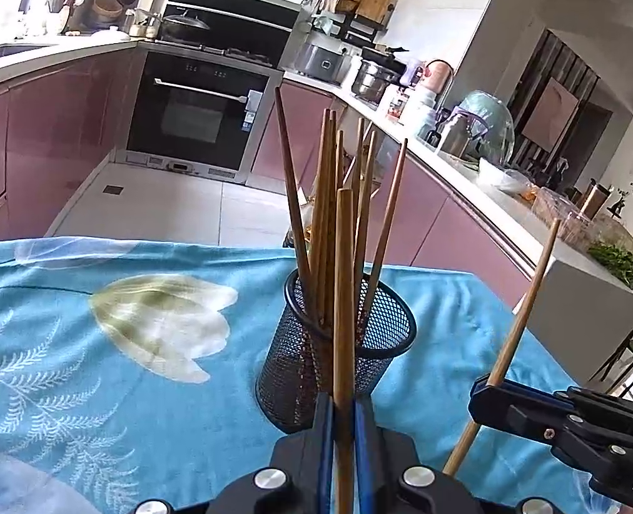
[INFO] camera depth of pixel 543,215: 95.1 centimeters
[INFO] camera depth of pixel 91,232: 154.8 centimeters
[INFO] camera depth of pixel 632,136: 350.7 centimeters
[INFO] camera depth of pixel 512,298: 74.9 centimeters
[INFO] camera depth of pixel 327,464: 8.3 centimeters
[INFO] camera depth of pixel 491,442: 30.1 centimeters
